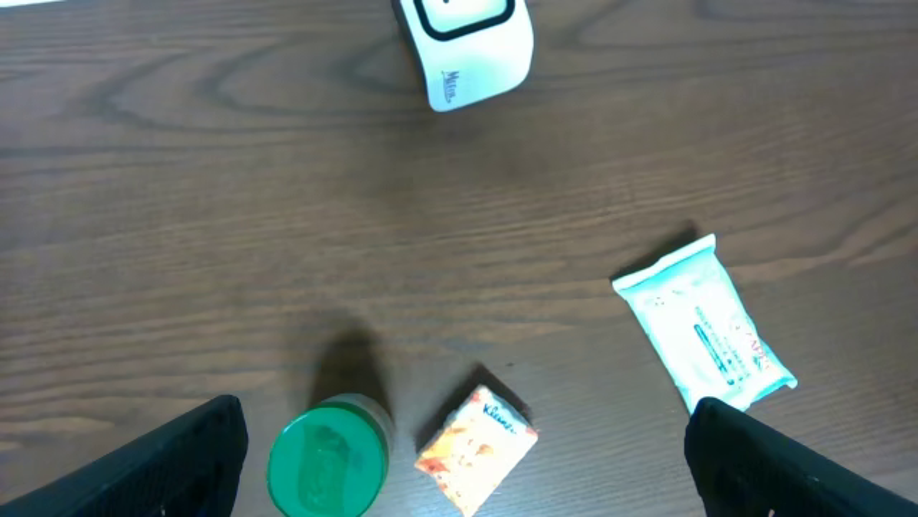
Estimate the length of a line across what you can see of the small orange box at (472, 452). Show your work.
True size ≈ 7.3 cm
Edge pixels: (441, 489), (513, 405)
Size in the image = sqrt((513 - 441)^2 + (489 - 405)^2) = 111 px
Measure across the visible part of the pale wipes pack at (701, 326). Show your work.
True size ≈ 12.4 cm
Edge pixels: (662, 257), (748, 408)
Size in the image = sqrt((748 - 662)^2 + (408 - 257)^2) = 174 px
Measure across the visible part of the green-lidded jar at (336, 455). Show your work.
True size ≈ 6.6 cm
Edge pixels: (268, 455), (389, 455)
Size in the image = 389 - 268 = 121 px
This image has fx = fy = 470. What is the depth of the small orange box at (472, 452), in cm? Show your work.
Distance = focal length * true size / size in the image = 470 * 7.3 / 111 = 30.9 cm
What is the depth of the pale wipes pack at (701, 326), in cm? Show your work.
Distance = focal length * true size / size in the image = 470 * 12.4 / 174 = 33.5 cm
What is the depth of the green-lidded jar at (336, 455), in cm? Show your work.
Distance = focal length * true size / size in the image = 470 * 6.6 / 121 = 25.6 cm
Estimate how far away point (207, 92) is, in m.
0.380
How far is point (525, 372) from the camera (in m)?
0.356
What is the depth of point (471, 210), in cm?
37.7
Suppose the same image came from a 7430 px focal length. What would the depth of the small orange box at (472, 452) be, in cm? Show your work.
Distance = focal length * true size / size in the image = 7430 * 7.3 / 111 = 488.6 cm
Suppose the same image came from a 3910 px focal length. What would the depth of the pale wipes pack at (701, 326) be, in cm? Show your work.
Distance = focal length * true size / size in the image = 3910 * 12.4 / 174 = 278.6 cm
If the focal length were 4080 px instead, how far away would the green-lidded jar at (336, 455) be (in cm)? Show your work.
Distance = focal length * true size / size in the image = 4080 * 6.6 / 121 = 222.5 cm
